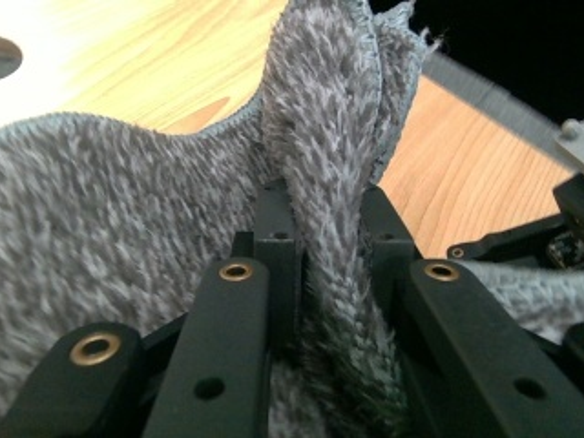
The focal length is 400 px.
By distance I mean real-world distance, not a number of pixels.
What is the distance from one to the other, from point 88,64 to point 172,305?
0.800 ft

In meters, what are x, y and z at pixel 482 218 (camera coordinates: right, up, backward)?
(0.133, 0.001, -0.275)

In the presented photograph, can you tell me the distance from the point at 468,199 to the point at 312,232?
23.0 centimetres

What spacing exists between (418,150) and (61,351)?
0.280 metres

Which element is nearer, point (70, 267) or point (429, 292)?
point (429, 292)

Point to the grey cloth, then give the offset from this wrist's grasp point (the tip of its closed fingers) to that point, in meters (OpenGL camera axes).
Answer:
(97, 247), offset (-0.057, -0.012, 0.001)

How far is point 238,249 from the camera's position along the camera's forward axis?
0.095m

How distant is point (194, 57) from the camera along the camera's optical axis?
302 millimetres

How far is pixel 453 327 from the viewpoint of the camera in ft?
0.201

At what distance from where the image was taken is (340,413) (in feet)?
0.278

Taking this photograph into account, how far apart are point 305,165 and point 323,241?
1.9 centimetres

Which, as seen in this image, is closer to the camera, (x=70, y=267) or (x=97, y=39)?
(x=70, y=267)

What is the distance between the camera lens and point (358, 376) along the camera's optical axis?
78 millimetres

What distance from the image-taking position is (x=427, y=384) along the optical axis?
0.069m

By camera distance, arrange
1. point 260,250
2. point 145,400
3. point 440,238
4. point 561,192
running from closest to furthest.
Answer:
point 145,400 < point 260,250 < point 561,192 < point 440,238

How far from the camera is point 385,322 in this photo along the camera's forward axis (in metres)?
0.084

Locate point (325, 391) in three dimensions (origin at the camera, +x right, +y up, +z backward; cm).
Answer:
(0.7, -3.8, -8.6)

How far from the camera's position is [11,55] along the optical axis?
27.4 cm
